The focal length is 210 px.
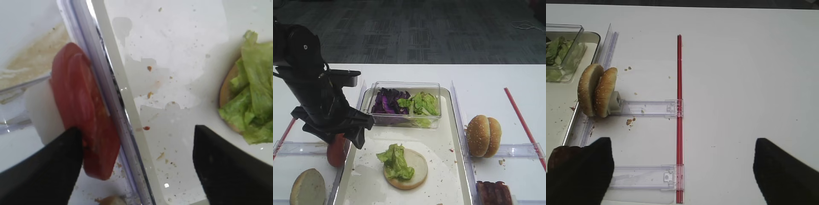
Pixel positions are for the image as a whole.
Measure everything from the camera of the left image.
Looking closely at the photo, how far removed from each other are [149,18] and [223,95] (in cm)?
8.8

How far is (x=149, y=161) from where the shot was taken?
7.81 inches

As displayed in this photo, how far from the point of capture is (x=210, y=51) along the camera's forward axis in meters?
0.176

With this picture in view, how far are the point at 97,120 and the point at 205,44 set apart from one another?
0.363 ft

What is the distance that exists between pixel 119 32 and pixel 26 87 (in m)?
0.086

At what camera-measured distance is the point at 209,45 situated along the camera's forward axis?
17.4 cm

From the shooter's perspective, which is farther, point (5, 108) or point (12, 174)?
point (5, 108)

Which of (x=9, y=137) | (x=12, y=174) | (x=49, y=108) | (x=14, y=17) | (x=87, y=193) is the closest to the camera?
(x=12, y=174)

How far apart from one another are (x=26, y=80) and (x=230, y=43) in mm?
168

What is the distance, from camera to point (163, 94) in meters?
0.182

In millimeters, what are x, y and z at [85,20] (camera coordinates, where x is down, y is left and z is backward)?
(-54, 39, -158)

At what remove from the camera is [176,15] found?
0.540 ft

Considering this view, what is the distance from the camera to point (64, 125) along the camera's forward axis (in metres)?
0.125

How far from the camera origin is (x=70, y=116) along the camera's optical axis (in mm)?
120

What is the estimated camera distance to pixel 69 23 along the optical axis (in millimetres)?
158

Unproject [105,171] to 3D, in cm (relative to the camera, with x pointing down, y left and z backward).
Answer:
(5.1, 2.1, -13.6)

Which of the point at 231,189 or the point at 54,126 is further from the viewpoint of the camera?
the point at 54,126
